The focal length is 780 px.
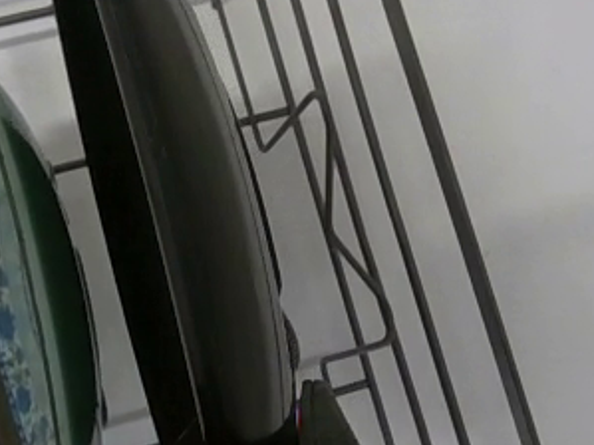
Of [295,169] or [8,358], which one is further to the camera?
[295,169]

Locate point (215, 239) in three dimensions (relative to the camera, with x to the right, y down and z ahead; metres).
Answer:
(-0.010, 0.002, 0.098)

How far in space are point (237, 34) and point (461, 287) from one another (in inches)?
5.49

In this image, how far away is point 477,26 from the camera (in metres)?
0.344

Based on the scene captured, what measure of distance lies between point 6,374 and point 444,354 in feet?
0.548

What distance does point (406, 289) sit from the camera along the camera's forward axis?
0.316 m

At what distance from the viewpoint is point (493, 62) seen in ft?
1.119

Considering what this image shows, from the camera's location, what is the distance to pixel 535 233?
32.8 centimetres

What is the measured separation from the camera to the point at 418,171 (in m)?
0.328

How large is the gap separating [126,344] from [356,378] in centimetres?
9.1

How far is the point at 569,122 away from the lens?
339 millimetres

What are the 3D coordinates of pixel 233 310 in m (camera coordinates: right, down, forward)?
(-0.008, 0.011, 0.098)

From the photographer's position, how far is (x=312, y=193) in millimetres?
320

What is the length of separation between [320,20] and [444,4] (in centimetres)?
5.5

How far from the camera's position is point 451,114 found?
335 millimetres

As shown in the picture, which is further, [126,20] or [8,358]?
[8,358]
